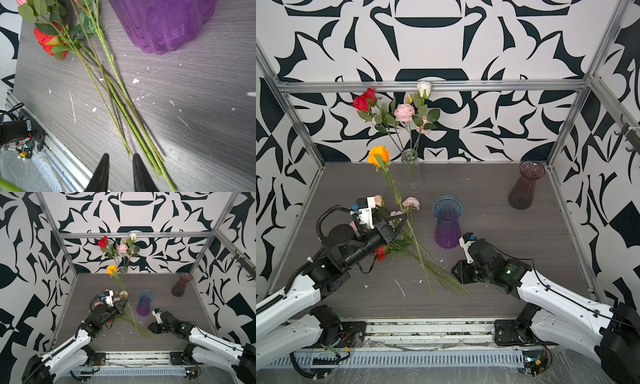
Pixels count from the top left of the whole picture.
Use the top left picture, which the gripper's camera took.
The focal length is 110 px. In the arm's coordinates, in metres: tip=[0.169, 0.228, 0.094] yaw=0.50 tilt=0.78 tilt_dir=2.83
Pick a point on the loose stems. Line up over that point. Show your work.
Loose stems: pixel (120, 107)
Going straight down, the gripper lands at: (151, 135)
Gap right in the image ≈ -0.052 m
Gap up in the image ≈ 0.039 m
Image right, in the arm's axes = (cos(yaw), sin(yaw)) = (cos(0.50), sin(0.50)) = (0.878, 0.479)
Image up, in the arm's axes = (-sin(yaw), cos(yaw)) = (-0.479, 0.878)
Move = gap right · image right + gap up · image up = -0.052 · (0.878, 0.479) + 0.039 · (-0.479, 0.878) = (-0.064, 0.009) m
Target = tip + move = (0.169, 0.228) + (-0.064, 0.009) = (0.105, 0.237) m
Distance to move = √((-0.064)² + 0.009²) = 0.065 m
Lined up already (within 0.02 m)? 0.065 ≥ 0.02, so no
